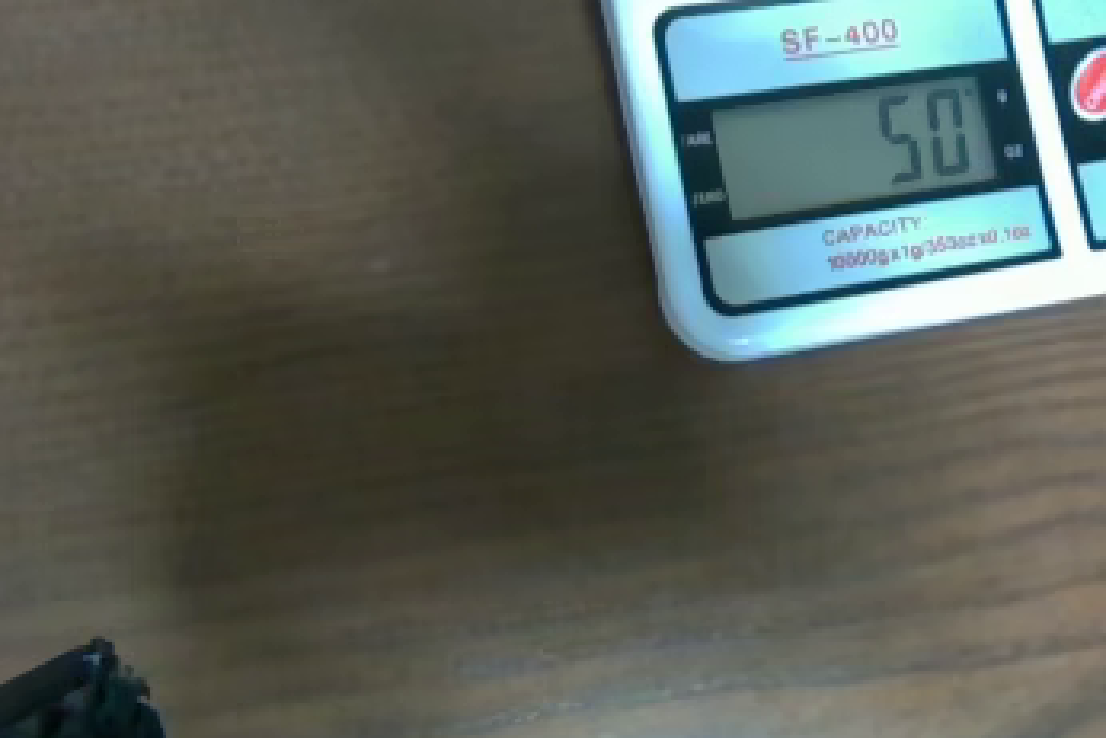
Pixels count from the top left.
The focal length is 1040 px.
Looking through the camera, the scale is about eight inches away.
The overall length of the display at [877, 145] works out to two inches.
